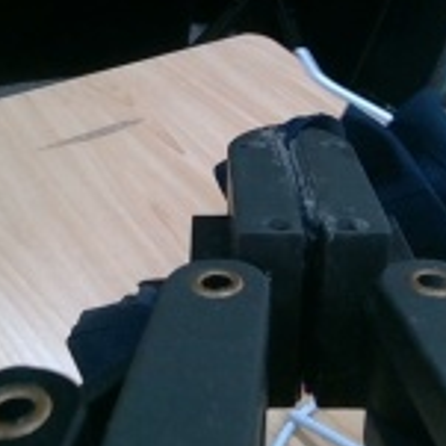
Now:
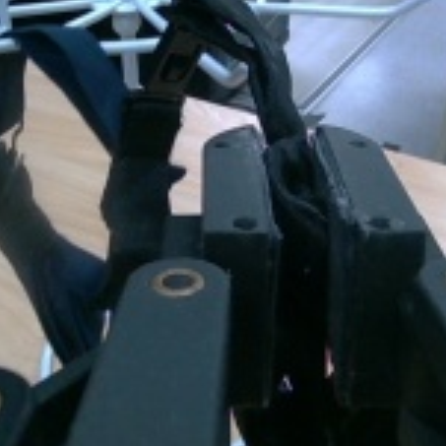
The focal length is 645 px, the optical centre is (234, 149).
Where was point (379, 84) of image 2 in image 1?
out of view
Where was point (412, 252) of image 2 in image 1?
on the gripper
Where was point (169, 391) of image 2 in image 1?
on the gripper
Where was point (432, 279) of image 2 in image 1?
on the gripper
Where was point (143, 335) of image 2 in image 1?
on the gripper
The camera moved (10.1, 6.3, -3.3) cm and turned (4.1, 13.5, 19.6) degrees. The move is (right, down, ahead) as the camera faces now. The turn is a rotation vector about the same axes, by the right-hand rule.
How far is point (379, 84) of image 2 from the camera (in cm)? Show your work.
Match in image 1: out of view, so can't triangulate
Depth ~ 201.0 cm
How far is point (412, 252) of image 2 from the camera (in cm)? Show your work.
Match in image 1: it moves with the camera, so can't triangulate
Depth ~ 7.7 cm
